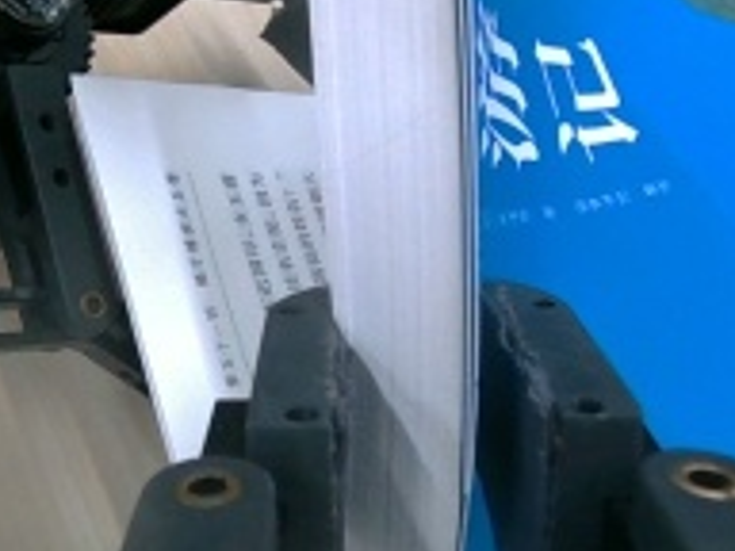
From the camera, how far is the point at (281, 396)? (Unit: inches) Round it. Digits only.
3
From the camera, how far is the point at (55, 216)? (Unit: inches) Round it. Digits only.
6
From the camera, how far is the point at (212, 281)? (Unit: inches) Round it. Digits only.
6
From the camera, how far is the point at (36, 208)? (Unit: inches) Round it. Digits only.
6
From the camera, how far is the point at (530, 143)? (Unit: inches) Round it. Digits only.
9
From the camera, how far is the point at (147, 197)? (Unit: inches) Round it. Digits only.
6
